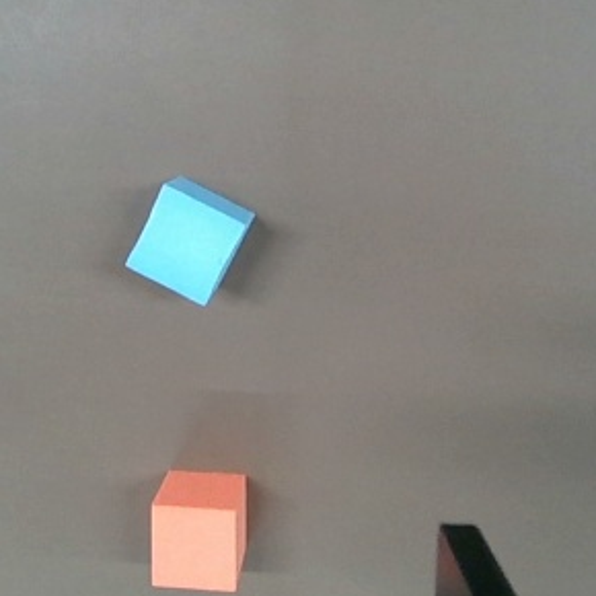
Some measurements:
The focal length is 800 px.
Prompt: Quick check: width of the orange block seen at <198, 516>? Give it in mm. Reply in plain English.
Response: The span of the orange block seen at <198, 516> from edge to edge is 65 mm.

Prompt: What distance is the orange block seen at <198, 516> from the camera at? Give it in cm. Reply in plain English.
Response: The distance from the camera to the orange block seen at <198, 516> is 55.1 cm.

